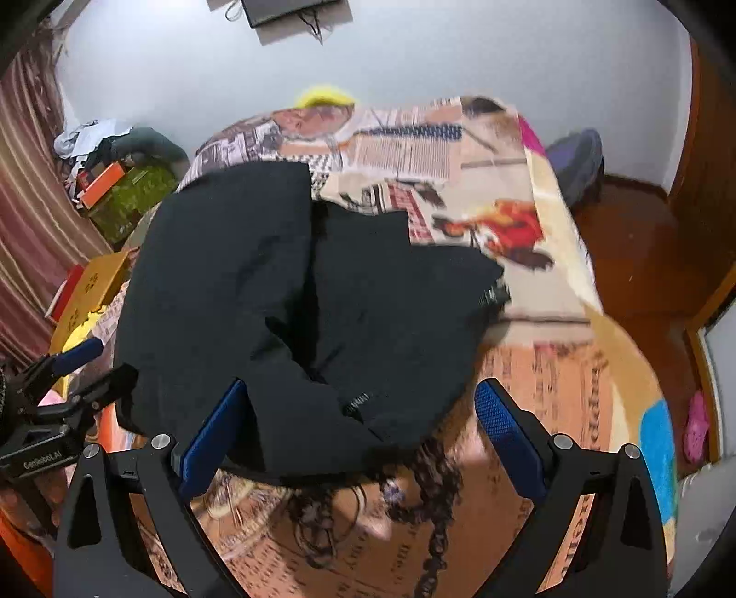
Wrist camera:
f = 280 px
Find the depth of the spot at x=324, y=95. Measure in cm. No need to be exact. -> around 101 centimeters
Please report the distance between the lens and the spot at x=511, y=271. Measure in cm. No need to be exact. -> around 24 centimeters
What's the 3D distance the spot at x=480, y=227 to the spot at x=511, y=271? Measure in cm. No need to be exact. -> around 11 centimeters
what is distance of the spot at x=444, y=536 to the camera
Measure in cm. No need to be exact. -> around 10 centimeters
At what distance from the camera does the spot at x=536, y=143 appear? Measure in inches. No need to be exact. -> around 17 inches
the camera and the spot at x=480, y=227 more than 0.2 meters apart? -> yep
